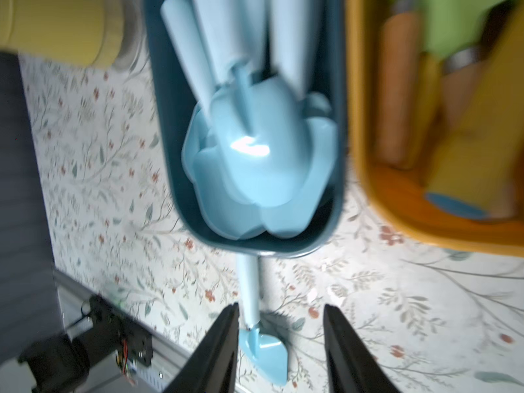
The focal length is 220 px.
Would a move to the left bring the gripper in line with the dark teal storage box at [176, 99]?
Yes
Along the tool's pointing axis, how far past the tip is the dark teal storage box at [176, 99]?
Approx. 160 mm.
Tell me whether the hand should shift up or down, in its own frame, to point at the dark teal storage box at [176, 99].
Up.
